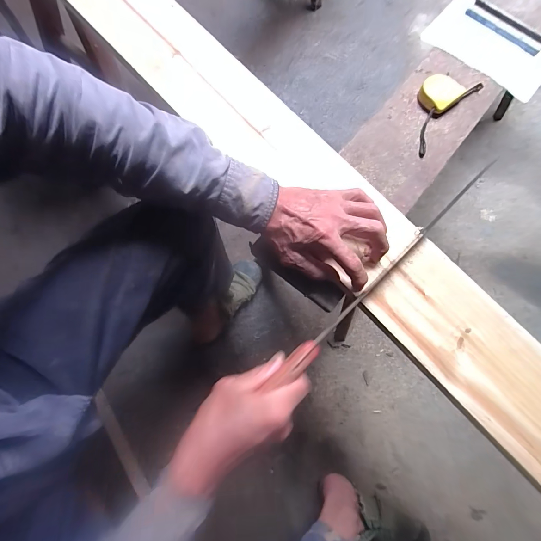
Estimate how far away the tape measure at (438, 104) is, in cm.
47.5
